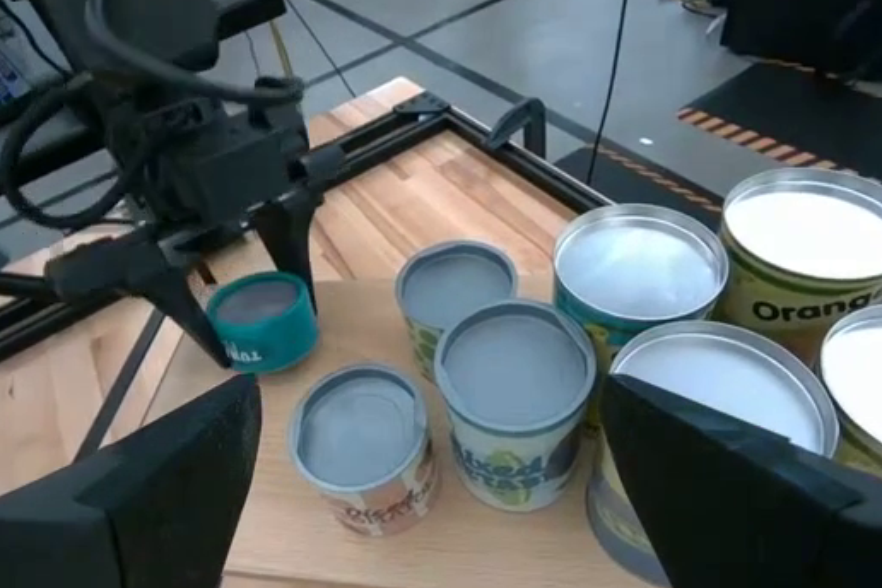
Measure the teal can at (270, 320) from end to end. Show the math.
True span ≈ 5.8 cm
Endpoints: (219, 338), (311, 307)
Span in pixels = √((311 − 219)² + (338 − 307)²) = 97 px
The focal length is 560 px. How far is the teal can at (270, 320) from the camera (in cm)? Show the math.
Depth = focal length × true span / span in pixels = 560 × 5.8 / 97 = 33.5 cm
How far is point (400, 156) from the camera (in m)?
0.751
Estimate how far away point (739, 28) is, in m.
2.222
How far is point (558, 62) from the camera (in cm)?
257.9
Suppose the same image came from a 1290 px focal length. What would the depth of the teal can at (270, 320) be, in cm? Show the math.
Depth = focal length × true span / span in pixels = 1290 × 5.8 / 97 = 77.1 cm
